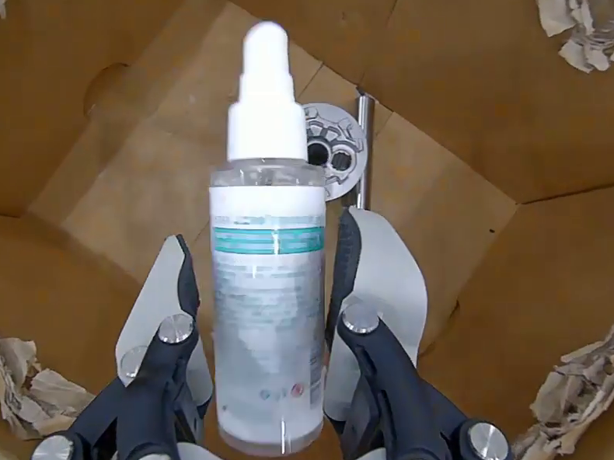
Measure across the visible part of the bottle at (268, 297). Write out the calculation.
Real span: about 13.4 cm
Opposite edges: (268, 22), (268, 456)
Span in pixels = 456 - 22 = 434 px
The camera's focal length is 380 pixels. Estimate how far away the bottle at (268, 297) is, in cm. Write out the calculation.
Distance = focal length * real span / span in pixels = 380 * 13.4 / 434 = 11.7 cm
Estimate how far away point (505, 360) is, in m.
0.185
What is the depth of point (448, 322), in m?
0.263
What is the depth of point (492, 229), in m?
0.270
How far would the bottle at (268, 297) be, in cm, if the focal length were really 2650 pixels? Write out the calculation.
Distance = focal length * real span / span in pixels = 2650 * 13.4 / 434 = 81.8 cm
